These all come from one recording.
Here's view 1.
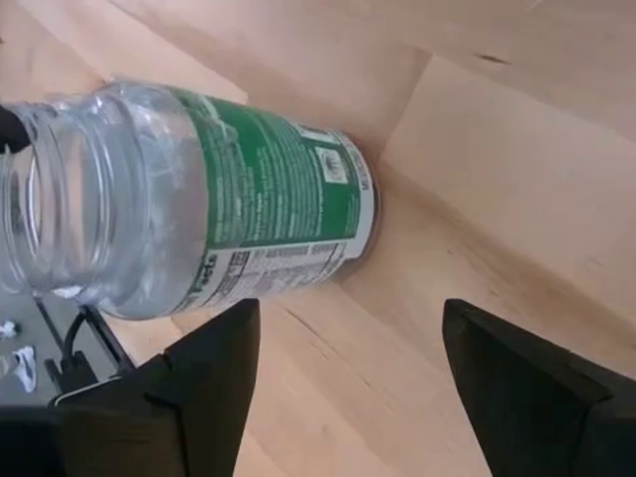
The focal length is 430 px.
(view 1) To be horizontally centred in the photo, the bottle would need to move right.
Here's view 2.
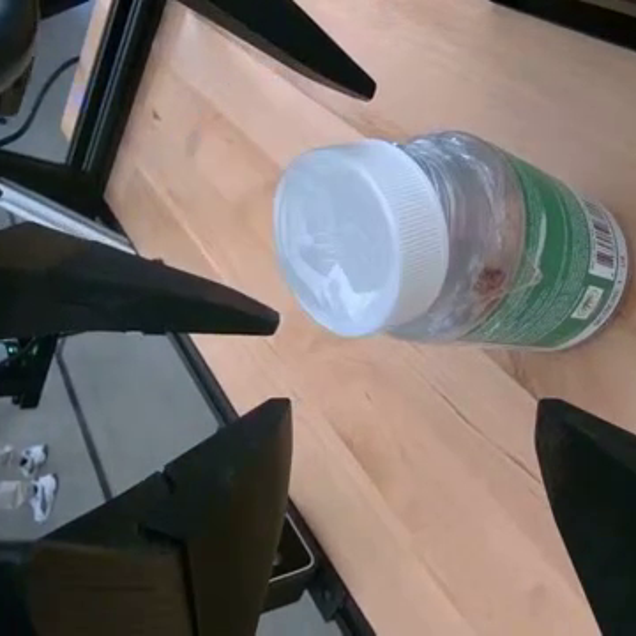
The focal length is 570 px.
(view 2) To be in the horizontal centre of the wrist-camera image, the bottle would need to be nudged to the left.
